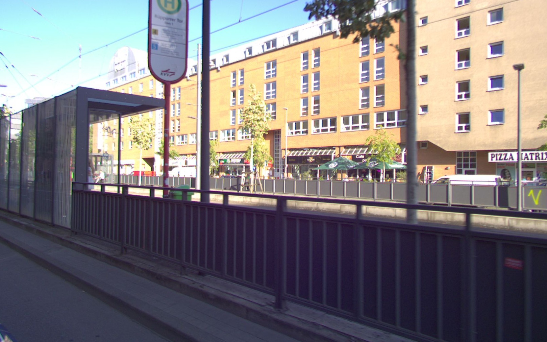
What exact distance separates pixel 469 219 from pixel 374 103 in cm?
2736

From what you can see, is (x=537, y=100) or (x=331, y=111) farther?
(x=331, y=111)

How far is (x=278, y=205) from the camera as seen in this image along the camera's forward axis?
14.2 m

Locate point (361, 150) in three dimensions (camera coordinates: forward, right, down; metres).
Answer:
(36.59, 9.49, -2.11)

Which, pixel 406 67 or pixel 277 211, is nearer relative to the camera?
pixel 406 67

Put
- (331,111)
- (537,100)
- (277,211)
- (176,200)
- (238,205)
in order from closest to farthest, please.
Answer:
(277,211) → (238,205) → (176,200) → (537,100) → (331,111)

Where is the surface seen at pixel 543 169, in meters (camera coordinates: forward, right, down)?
(27.42, 21.33, -0.14)

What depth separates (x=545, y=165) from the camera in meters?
27.3

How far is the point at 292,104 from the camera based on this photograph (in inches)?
1654

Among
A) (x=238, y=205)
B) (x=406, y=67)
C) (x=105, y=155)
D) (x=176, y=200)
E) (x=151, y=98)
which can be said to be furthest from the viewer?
(x=176, y=200)

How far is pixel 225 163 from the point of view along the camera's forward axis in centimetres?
4901

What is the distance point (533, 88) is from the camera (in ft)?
87.2

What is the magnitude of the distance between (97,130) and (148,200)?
1280 cm

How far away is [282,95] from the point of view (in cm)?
4306

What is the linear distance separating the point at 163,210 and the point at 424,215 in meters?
9.39

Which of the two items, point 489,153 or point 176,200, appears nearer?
point 176,200

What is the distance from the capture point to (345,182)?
15.2 m

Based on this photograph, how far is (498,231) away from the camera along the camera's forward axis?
889 centimetres

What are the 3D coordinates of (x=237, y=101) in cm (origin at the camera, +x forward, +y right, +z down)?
(4847, -519, -977)

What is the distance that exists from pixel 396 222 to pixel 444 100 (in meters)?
24.3

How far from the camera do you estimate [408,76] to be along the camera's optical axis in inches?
112

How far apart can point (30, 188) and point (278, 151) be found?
3896 centimetres

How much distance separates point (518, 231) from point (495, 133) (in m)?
23.0
